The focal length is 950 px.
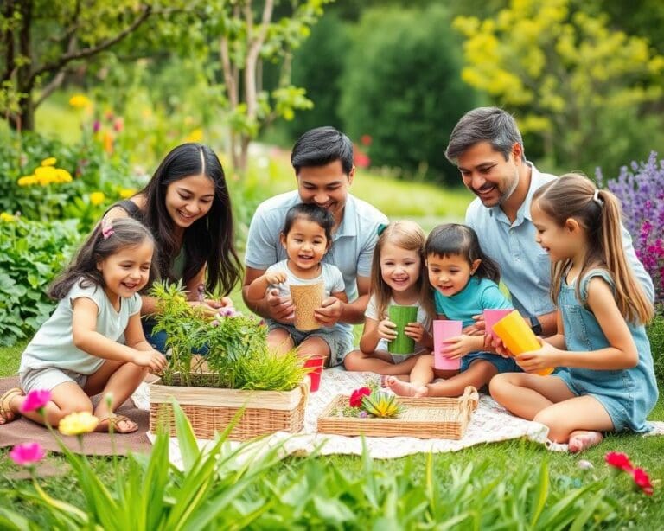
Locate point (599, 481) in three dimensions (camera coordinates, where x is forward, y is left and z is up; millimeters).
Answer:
(3078, -869, -701)

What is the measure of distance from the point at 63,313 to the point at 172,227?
2.99 feet

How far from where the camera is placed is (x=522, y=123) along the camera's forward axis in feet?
70.7

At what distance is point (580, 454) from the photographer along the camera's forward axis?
3799mm

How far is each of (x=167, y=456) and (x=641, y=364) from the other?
2.21m

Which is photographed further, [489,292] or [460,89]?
[460,89]

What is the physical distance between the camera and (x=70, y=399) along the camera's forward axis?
3.94 metres

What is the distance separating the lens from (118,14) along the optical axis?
8555 mm

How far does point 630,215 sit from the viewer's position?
5566 millimetres

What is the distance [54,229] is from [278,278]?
206 cm

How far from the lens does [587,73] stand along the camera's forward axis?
65.2ft

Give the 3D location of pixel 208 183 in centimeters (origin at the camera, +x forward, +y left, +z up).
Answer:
(462, 60, 40)

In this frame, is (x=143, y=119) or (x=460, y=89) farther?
(x=460, y=89)

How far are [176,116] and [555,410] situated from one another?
7.73 meters

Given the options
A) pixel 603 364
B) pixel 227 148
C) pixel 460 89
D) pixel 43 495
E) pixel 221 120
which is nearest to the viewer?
pixel 43 495

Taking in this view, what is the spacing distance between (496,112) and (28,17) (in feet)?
16.3

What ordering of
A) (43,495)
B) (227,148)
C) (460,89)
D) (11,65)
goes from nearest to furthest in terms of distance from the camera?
(43,495) → (11,65) → (227,148) → (460,89)

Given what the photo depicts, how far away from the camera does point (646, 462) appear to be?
12.1 feet

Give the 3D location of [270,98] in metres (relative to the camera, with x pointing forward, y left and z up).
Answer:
(25.52, 1.66, 4.50)

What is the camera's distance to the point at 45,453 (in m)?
3.49

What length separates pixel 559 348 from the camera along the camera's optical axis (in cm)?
427

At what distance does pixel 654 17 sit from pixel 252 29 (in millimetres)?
14620

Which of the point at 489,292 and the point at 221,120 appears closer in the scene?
the point at 489,292
